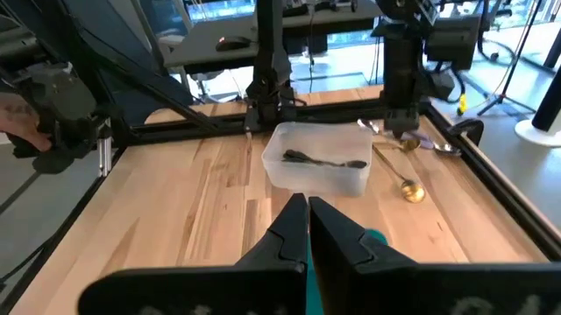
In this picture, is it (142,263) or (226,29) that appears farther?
(226,29)

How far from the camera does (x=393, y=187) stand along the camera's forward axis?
1.623ft

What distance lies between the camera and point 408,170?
526 millimetres

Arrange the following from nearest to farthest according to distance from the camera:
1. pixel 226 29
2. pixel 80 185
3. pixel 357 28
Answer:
pixel 80 185, pixel 357 28, pixel 226 29

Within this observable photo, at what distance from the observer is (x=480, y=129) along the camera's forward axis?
1.878 feet

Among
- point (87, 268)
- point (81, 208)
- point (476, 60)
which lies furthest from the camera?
point (476, 60)

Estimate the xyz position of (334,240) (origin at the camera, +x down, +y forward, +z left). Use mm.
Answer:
(20, 70, -12)

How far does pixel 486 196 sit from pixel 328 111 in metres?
0.381

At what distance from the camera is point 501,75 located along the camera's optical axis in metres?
2.558

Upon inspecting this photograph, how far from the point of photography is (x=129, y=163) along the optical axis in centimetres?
64.2

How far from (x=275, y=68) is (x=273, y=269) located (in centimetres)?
58.4

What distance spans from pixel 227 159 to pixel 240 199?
5.07 inches

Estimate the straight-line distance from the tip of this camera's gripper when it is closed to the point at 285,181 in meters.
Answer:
0.407

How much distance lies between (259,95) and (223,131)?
0.422ft

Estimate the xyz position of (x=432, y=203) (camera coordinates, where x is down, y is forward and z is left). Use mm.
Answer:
(75, 459, -238)

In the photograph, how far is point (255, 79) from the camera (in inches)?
24.01

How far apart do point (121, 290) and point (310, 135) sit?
56.8 centimetres

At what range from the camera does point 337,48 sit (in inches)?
138.78

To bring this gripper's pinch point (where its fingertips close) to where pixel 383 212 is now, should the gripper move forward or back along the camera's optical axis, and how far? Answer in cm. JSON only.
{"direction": "forward", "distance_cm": 34.6}

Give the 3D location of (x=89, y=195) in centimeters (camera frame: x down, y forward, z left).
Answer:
(7.7, 56.4, 39.2)

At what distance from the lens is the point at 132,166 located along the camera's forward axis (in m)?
0.628

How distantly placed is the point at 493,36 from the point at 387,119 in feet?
11.086

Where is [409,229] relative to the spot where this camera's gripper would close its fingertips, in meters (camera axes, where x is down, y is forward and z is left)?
(0.090, 0.315, -0.175)

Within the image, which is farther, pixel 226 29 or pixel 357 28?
pixel 226 29

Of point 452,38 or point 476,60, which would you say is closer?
point 452,38

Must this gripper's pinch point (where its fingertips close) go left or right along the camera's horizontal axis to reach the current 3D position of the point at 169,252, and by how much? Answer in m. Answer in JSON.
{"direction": "left", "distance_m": 0.190}

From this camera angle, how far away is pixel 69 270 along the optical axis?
42.8 cm
